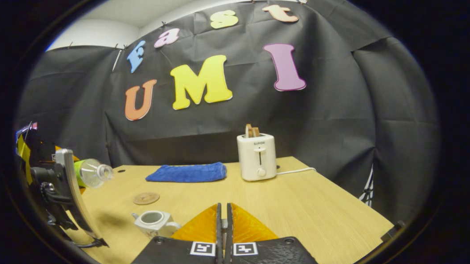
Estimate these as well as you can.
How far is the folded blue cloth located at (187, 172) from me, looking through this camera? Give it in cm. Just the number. 57.4
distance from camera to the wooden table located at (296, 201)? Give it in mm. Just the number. 289
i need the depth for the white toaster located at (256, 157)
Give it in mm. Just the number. 452
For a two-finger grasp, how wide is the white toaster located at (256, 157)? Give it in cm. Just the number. 12.5
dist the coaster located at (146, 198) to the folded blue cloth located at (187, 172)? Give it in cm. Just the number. 23.7
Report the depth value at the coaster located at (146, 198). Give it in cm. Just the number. 36.0
